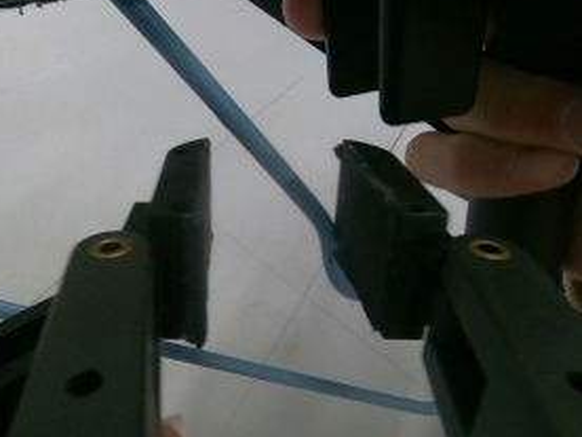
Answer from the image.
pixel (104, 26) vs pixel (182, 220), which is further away pixel (104, 26)
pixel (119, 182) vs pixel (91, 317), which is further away pixel (119, 182)
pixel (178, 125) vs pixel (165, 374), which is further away pixel (178, 125)
